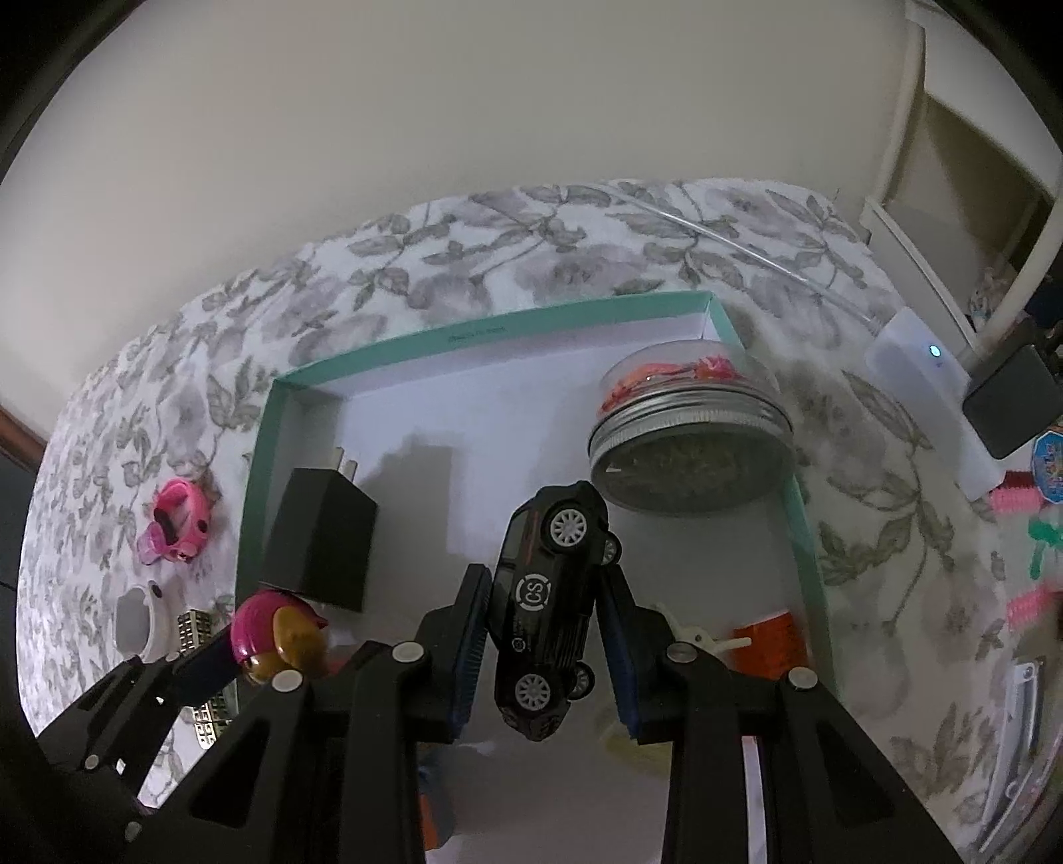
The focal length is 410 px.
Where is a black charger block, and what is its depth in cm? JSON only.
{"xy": [323, 529], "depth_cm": 13.5}
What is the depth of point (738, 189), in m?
0.25
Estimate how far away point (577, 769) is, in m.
0.12
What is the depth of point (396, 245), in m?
0.26
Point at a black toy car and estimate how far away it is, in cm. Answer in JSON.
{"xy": [555, 547], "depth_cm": 10.2}
